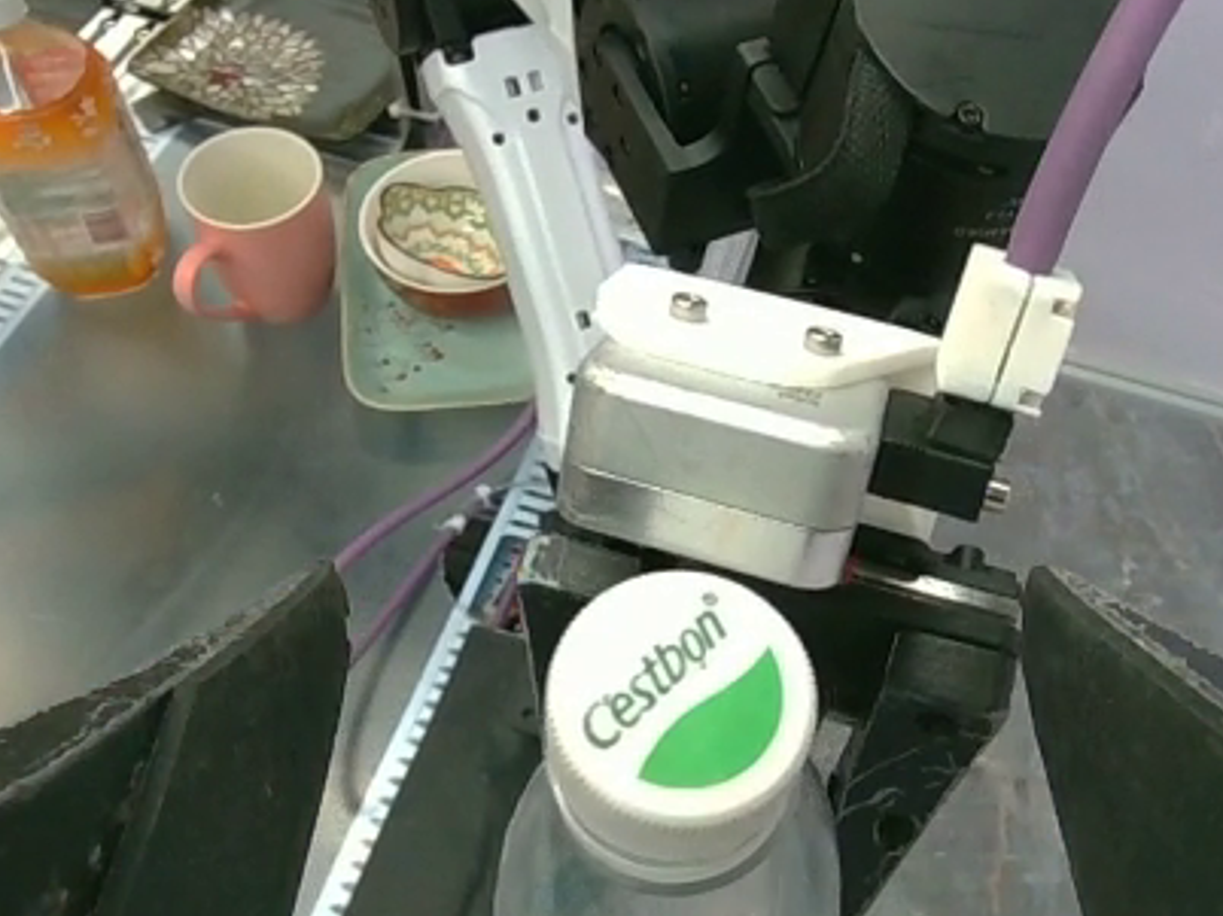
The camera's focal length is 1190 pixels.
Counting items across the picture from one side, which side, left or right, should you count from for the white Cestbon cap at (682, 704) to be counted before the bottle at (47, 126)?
right
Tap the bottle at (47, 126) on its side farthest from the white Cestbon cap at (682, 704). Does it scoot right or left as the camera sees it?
right
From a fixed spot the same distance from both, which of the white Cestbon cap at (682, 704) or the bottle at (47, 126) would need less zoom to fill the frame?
the bottle
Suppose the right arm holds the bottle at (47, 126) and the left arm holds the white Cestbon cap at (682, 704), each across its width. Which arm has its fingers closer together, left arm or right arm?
left arm
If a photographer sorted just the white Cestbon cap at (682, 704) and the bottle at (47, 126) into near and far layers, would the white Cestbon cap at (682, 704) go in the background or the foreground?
the foreground
